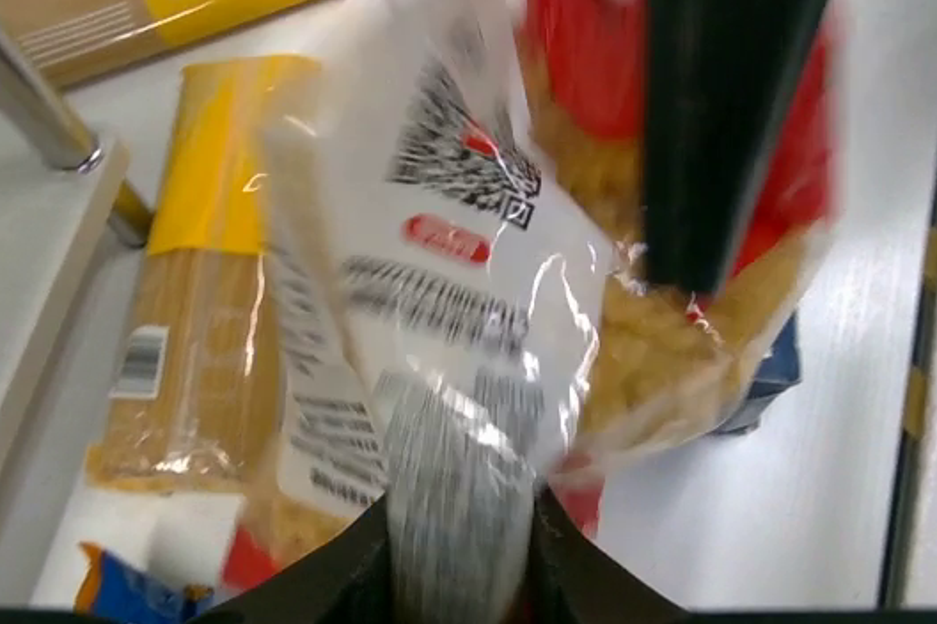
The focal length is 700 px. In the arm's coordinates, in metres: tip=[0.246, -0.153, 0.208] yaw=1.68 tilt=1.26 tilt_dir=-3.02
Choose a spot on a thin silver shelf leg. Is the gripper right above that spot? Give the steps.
Thin silver shelf leg: at (15, 89)
Going straight down, the gripper lands at: (470, 488)
Gap right in the picture ≈ -0.208 m
Gap up in the picture ≈ 0.197 m
Picture right, in the arm's axes = (cos(yaw), sin(yaw)) = (cos(1.68), sin(1.68)) = (-0.109, 0.994)
Picture up, in the arm's axes = (-sin(yaw), cos(yaw)) = (-0.994, -0.109)
Move = gap right × picture right + gap up × picture up = -0.208 × (-0.109, 0.994) + 0.197 × (-0.994, -0.109) = (-0.173, -0.228) m
New position = tip + move = (0.246, -0.153) + (-0.173, -0.228) = (0.073, -0.381) m
Length of the move = √((-0.173)² + (-0.228)²) = 0.286 m
Lined up (within 0.02 m)? 0.286 ≥ 0.02, so no
